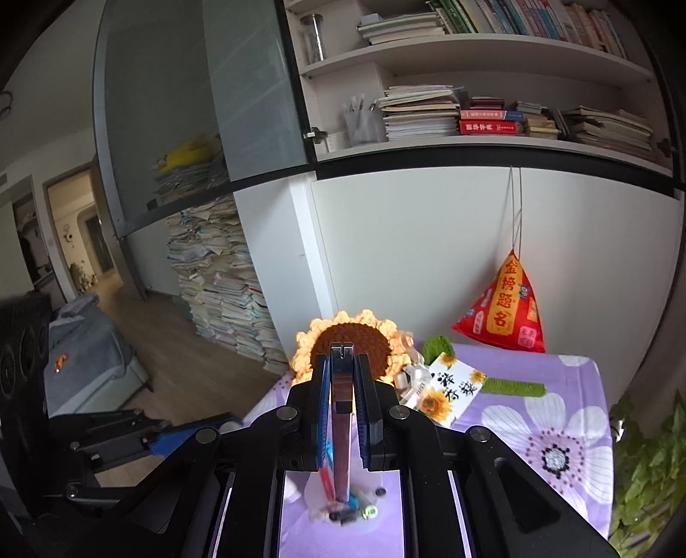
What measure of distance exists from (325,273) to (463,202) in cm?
44.6

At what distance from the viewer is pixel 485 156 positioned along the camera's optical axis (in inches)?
17.83

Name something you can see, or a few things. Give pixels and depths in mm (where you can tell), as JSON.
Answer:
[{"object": "slim craft knife", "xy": [342, 412]}, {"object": "shelf", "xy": [493, 142], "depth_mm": 427}]

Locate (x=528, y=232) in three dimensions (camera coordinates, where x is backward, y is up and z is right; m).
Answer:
(-0.469, 0.134, 0.418)

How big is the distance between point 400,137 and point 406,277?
361mm

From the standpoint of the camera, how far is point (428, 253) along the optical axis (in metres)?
0.616

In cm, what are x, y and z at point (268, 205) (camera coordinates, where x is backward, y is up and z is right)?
(-69.0, 24.5, -20.1)

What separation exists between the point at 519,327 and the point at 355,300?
48.7cm

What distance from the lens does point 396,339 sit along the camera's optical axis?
1.453ft

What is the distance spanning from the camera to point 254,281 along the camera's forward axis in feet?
3.446

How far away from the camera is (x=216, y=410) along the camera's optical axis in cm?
106.3

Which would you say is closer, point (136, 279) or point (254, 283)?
point (254, 283)

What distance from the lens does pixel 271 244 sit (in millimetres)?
760

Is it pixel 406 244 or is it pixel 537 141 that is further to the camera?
pixel 406 244

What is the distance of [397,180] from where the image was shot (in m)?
0.564

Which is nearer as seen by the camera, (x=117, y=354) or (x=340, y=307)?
(x=340, y=307)

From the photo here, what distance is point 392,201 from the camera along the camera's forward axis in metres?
0.595

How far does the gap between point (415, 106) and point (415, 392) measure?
0.603 m
